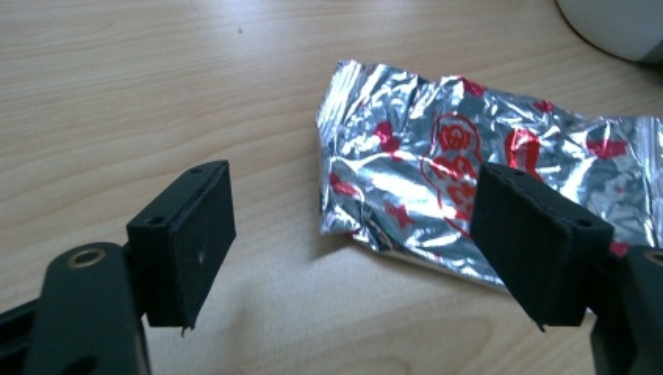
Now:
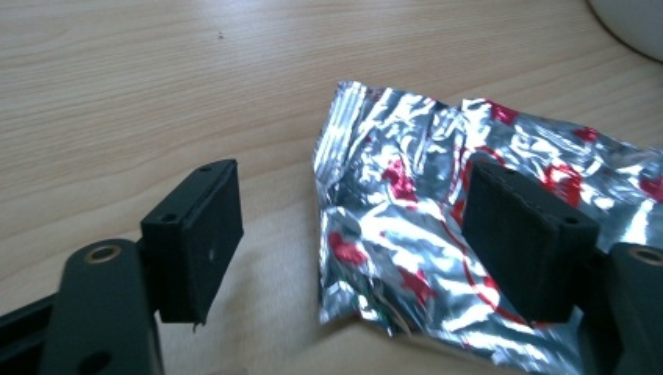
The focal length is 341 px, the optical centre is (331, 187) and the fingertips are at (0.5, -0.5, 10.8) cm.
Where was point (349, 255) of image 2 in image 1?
[345, 190]
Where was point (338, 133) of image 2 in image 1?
[337, 99]
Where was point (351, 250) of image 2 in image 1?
[346, 187]
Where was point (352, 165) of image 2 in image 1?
[348, 124]
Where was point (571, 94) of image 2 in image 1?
[539, 82]
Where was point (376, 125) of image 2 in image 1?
[368, 94]
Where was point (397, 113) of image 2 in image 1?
[386, 85]
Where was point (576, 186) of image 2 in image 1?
[535, 148]
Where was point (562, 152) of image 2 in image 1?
[523, 120]
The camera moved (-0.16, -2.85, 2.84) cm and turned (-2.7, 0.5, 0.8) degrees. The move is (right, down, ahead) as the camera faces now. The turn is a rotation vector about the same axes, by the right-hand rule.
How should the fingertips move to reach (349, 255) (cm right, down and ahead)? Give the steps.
Match in image 1: (345, 190)
Lens distortion: small
Without the rotation = (345, 190) rotated by (2.7, -0.5, -0.8) degrees = (342, 174)
Disparity in y = 174 − 255 = -81 px
Pixels from centre = 174 − 187 = -13 px
Depth = (focal length × move down − pixels from centre × move ahead) / disparity = (341 × (-2.85) − (-13) × 2.84) / (-81) = (-971.85 − (-36.92)) / (-81) = -934.93 / (-81) = 11.5 cm
Right of the camera = (x − centre x) × depth / focal length = (349 − 331) × 11.5 / 341 = 0.6 cm
Down from the camera = (y − centre y) × depth / focal length = (255 − 187) × 11.5 / 341 = 2.3 cm
From the fingertips = (right, down, depth) − fingertips = (0.6, 2.3, 11.5) − (0.5, -0.5, 10.8) = (0.1, 2.8, 0.7) cm
Would the fingertips close on that exact spot? no
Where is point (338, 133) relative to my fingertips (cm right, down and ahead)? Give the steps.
Match in image 1: (337, 99)
Lens distortion: small
Without the rotation = (337, 99) rotated by (2.7, -0.5, -0.8) degrees = (333, 82)
Disparity in y = 82 − 133 = -51 px
Pixels from centre = 82 − 187 = -105 px
Depth = (focal length × move down − pixels from centre × move ahead) / disparity = (341 × (-2.85) − (-105) × 2.84) / (-51) = (-971.85 − (-298.2)) / (-51) = -673.65 / (-51) = 13.2 cm
Right of the camera = (x − centre x) × depth / focal length = (338 − 331) × 13.2 / 341 = 0.3 cm
Down from the camera = (y − centre y) × depth / focal length = (133 − 187) × 13.2 / 341 = -2.1 cm
From the fingertips = (right, down, depth) − fingertips = (0.3, -2.1, 13.2) − (0.5, -0.5, 10.8) = (-0.2, -1.6, 2.4) cm
Would the fingertips close on that exact spot? no
